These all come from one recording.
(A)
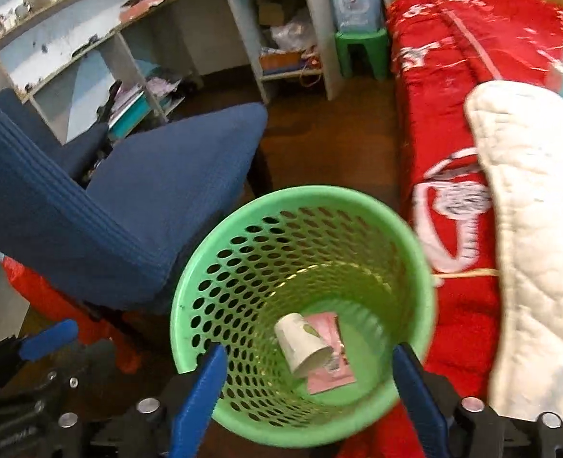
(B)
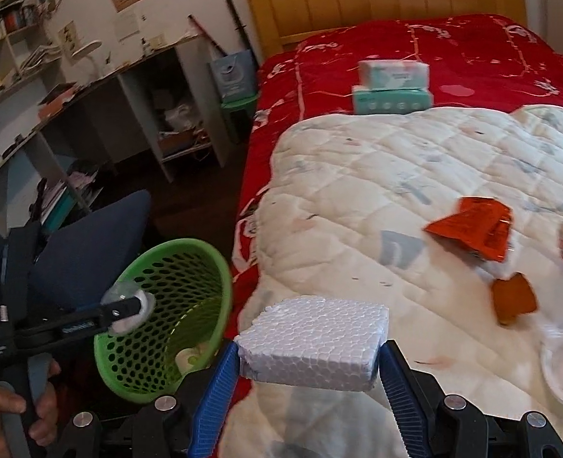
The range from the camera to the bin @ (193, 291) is 55.3 cm.
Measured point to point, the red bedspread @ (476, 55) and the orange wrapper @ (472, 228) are 125.7 cm apart.
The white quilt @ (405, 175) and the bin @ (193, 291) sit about 43.1 cm from each other.
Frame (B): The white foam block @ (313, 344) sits 10.9 cm from the camera.
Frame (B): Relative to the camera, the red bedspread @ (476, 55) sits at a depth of 93.5 cm.
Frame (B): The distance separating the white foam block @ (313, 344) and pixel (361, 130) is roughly 39.9 cm.
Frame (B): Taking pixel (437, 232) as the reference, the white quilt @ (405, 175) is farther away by 8.2 cm.
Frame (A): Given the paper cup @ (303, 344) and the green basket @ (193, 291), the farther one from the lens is the paper cup.
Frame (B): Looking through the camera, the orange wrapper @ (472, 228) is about 22.9 cm away.
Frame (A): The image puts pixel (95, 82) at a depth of 139.9 cm.
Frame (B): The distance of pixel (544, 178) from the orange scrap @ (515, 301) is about 24.9 cm.
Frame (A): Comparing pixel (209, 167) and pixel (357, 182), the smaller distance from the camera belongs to pixel (209, 167).
